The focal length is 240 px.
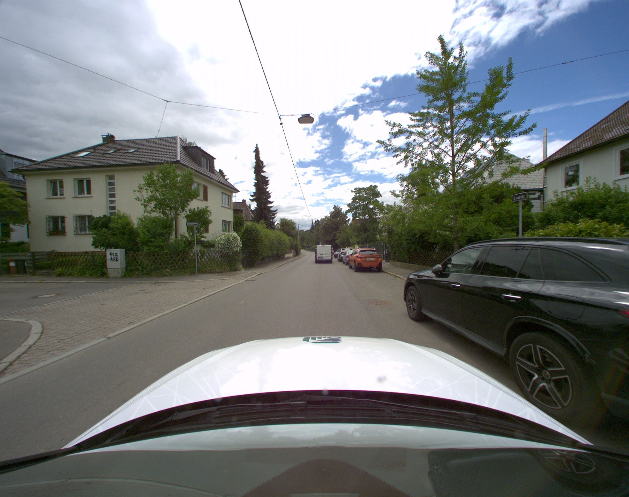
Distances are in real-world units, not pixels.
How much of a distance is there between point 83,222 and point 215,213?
9260mm

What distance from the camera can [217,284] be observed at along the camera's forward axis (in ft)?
35.3

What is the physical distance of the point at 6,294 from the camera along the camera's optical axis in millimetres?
8880

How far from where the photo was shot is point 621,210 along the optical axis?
6.33 m

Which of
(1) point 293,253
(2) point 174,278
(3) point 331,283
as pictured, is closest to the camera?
(3) point 331,283

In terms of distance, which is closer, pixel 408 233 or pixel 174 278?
pixel 174 278

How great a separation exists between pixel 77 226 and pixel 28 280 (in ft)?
24.3

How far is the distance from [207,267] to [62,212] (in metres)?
13.4

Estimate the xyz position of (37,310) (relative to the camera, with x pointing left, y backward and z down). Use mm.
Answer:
(7993, -6697, 1773)

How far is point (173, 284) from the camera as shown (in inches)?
420

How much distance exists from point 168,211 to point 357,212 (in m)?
33.8

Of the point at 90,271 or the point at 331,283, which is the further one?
the point at 90,271

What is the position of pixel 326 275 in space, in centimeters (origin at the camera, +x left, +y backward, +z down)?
(-42, -1348, 162)

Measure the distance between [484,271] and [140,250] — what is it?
649 inches

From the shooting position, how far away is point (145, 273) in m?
12.6

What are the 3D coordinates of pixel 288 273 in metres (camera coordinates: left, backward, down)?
(1.98, -15.46, 1.69)

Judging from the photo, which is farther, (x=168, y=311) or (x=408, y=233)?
(x=408, y=233)

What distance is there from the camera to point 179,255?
45.1ft

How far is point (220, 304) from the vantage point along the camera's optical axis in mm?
6821

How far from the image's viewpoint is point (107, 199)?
56.7 feet

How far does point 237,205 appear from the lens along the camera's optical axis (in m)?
48.6

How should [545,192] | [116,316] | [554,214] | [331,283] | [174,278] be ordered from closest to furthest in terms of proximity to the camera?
[116,316] → [554,214] → [331,283] → [174,278] → [545,192]

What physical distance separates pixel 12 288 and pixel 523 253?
16.9 m
